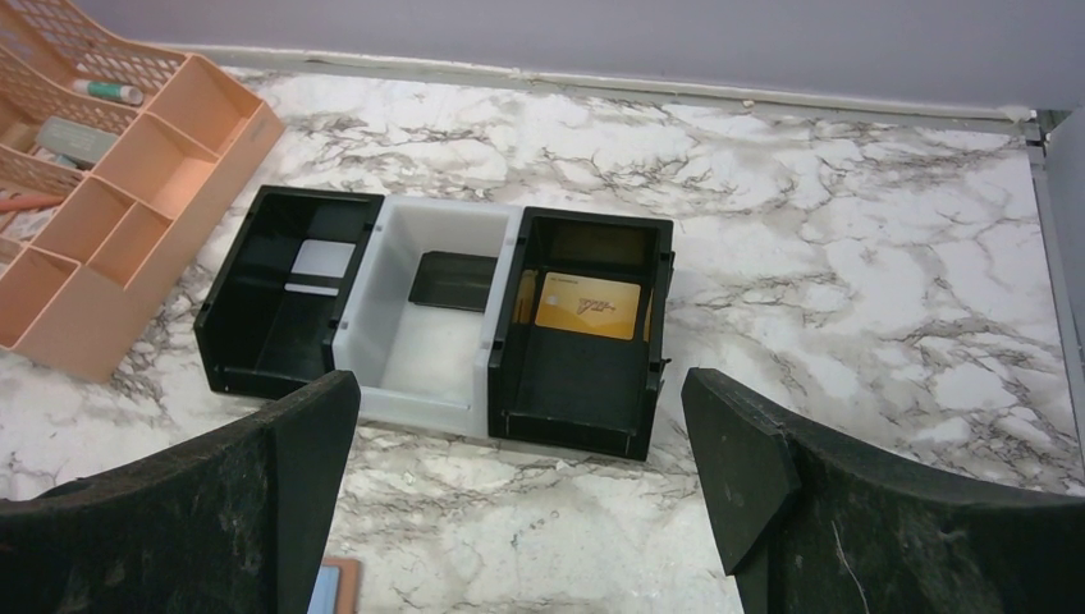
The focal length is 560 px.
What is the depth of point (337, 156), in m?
0.603
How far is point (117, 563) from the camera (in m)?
0.064
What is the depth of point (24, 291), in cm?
48.0
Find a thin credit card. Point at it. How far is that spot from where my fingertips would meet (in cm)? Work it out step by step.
Where the fingertips would meet: at (521, 379), depth ≈ 14.9 cm
Thin credit card: at (585, 303), depth ≈ 49.3 cm
Forward = object depth - fingertip depth = 49.3 - 14.9 = 34.4 cm
Right of the fingertips ≈ 4.1 cm
Down from the fingertips ≈ -2.4 cm
Straight-line distance = √(forward² + right² + down²) = √(34.4² + 4.1² + (-2.4)²) = 34.7 cm
